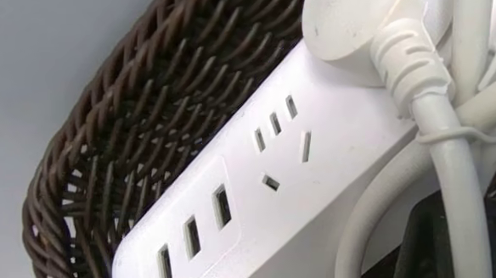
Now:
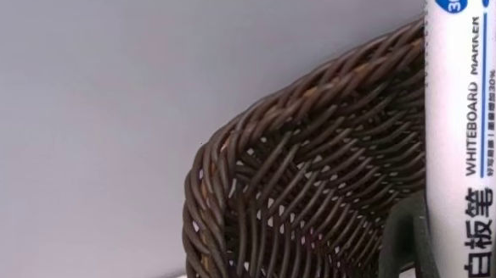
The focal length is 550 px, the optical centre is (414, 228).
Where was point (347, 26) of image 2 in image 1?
[90, 44]
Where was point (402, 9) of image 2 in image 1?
[130, 8]
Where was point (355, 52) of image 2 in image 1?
[109, 66]
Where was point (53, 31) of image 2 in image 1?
out of view
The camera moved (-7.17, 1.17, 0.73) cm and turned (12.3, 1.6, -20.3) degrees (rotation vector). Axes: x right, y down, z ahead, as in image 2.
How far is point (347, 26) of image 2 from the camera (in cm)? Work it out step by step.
In image 1: (90, 44)
Lens distortion: small
With the camera's turn undone = (90, 44) rotated by (-12.3, -1.6, 20.3) degrees = (152, 68)
Parallax in x = 152 − 347 = -195 px
Pixels from centre = 152 − 414 = -262 px
Depth = (focal length × move right − pixels from centre × move ahead) / parallax = (550 × (-7.17) − (-262) × 0.73) / (-195) = (-3943.5 − (-191.26)) / (-195) = -3752.24 / (-195) = 19.2 cm
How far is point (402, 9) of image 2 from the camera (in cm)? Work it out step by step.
In image 1: (130, 8)
Lens distortion: small
With the camera's turn undone = (130, 8) rotated by (-12.3, -1.6, 20.3) degrees = (202, 52)
Parallax in x = 202 − 402 = -200 px
Pixels from centre = 202 − 414 = -212 px
Depth = (focal length × move right − pixels from centre × move ahead) / parallax = (550 × (-7.17) − (-212) × 0.73) / (-200) = (-3943.5 − (-154.76)) / (-200) = -3788.74 / (-200) = 18.9 cm
